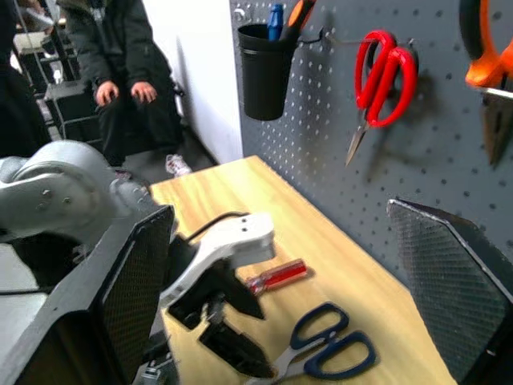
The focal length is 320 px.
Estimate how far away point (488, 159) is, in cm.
27.4
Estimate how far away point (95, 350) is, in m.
0.06
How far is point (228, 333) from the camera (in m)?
0.29
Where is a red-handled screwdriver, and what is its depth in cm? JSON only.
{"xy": [294, 270], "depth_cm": 44.0}
